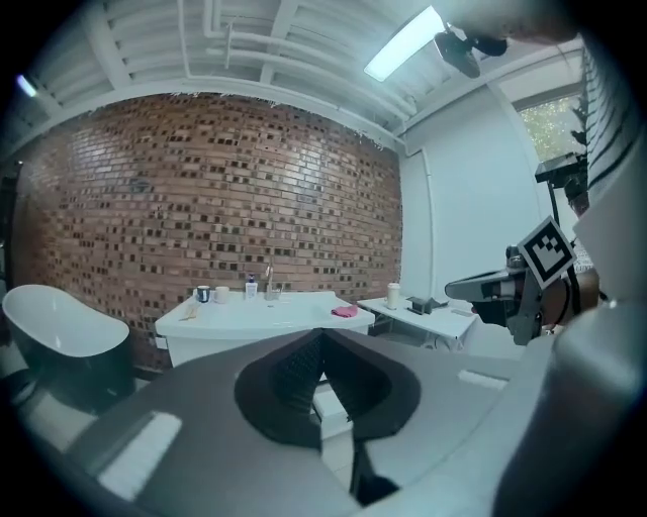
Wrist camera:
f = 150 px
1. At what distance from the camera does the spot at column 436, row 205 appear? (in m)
1.263 m.
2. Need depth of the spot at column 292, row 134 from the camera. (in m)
1.076 m.
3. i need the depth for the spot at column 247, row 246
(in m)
0.965 m.
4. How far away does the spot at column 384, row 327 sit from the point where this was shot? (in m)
1.400 m.
